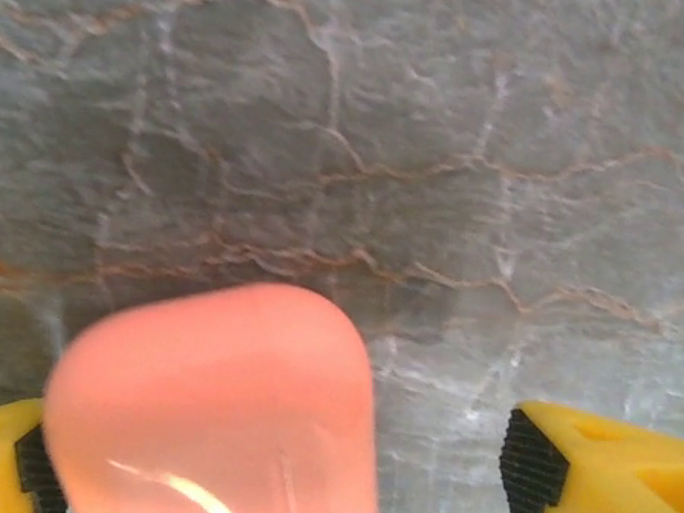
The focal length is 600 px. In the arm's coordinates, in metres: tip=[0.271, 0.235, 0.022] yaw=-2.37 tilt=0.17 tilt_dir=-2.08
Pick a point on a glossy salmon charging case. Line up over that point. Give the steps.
Glossy salmon charging case: pixel (210, 437)
Where the gripper would land: (288, 428)
Gap right in the picture ≈ -0.012 m
Gap up in the picture ≈ 0.012 m
Picture right, in the arm's axes = (cos(yaw), sin(yaw)) = (cos(-2.37), sin(-2.37)) = (-0.717, -0.697)
Picture up, in the arm's axes = (-sin(yaw), cos(yaw)) = (0.697, -0.717)
Move = gap right * picture right + gap up * picture up = -0.012 * (-0.717, -0.697) + 0.012 * (0.697, -0.717) = (0.017, 0.000) m
Target = tip + move = (0.271, 0.235) + (0.017, 0.000) = (0.288, 0.235) m
Length of the move = sqrt(0.017^2 + 0.000^2) = 0.017 m
Lined up to begin with (within 0.02 m)? 0.017 < 0.02, so yes
